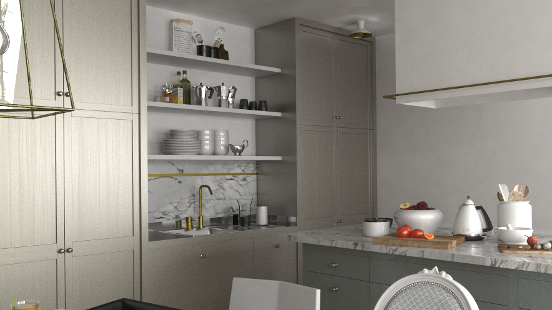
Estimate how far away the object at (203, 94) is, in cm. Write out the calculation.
Edge pixels: (201, 83), (201, 105)
True size ≈ 18.0 cm
Size in pixels = 105 - 83 = 22 px
Focal length ≈ 550 px
Depth = focal length * true size / size in pixels = 550 * 18.0 / 22 = 450.0 cm
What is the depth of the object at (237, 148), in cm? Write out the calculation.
Edge pixels: (229, 149), (249, 143)
True size ≈ 16.2 cm
Size in pixels = sqrt((249 - 229)^2 + (149 - 143)^2) = 21 px
Depth = focal length * true size / size in pixels = 550 * 16.2 / 21 = 424.3 cm
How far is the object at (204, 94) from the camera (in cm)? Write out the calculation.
Edge pixels: (201, 83), (201, 106)
True size ≈ 17.3 cm
Size in pixels = 106 - 83 = 23 px
Depth = focal length * true size / size in pixels = 550 * 17.3 / 23 = 413.7 cm
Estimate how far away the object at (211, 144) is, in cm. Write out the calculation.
Edge pixels: (197, 137), (228, 137)
True size ≈ 25.0 cm
Size in pixels = 228 - 197 = 31 px
Depth = focal length * true size / size in pixels = 550 * 25.0 / 31 = 443.5 cm
